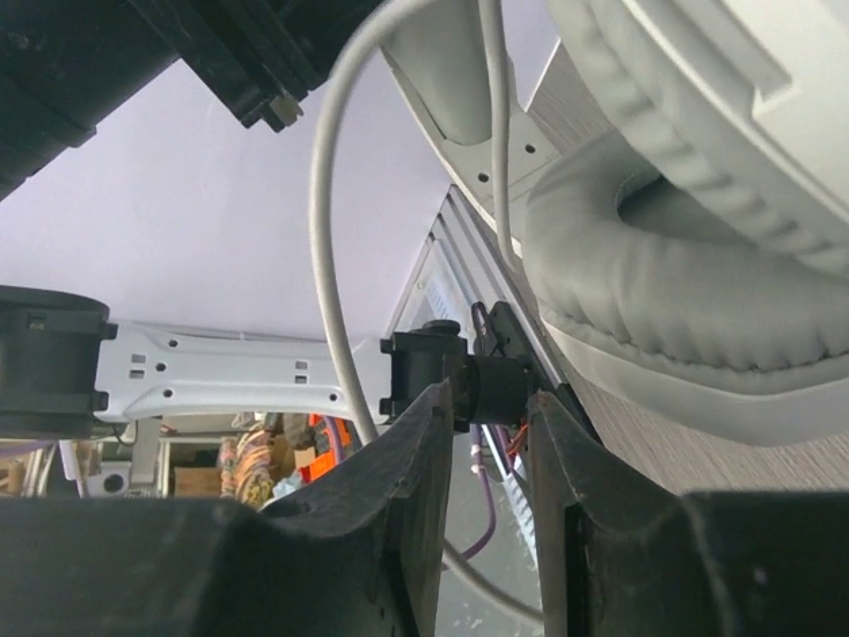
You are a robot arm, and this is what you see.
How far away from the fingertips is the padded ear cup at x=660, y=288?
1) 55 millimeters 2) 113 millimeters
1)
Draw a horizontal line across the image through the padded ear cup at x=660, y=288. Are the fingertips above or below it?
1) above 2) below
2)
